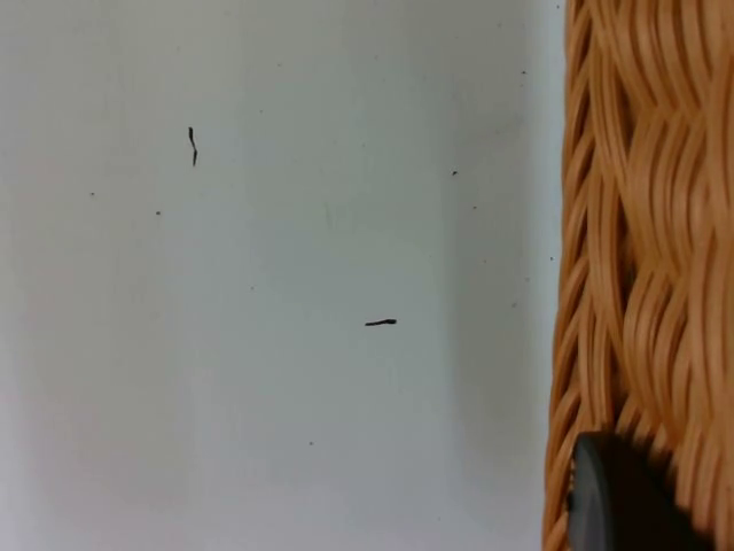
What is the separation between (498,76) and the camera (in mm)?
311

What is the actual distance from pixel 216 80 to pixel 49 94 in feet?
0.18

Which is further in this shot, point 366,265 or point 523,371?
point 523,371

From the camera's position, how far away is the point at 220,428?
271 millimetres

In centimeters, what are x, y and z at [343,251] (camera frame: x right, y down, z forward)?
(-1.1, -1.5, 28.6)

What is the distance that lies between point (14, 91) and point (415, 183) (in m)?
0.15

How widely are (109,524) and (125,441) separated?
1.19 inches

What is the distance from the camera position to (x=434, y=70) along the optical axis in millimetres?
297

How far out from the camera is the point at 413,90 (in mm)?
293

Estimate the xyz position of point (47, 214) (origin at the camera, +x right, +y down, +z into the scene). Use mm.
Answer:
(-109, -25, 238)

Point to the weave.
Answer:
(643,230)

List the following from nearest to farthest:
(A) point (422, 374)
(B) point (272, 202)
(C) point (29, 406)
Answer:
(C) point (29, 406) < (B) point (272, 202) < (A) point (422, 374)

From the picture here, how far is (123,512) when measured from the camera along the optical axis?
0.845ft

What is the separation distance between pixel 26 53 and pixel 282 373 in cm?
14.3

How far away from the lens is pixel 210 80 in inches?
10.15

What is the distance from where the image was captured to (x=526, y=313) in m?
0.33

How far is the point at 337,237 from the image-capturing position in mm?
284

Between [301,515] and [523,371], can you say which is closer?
[301,515]
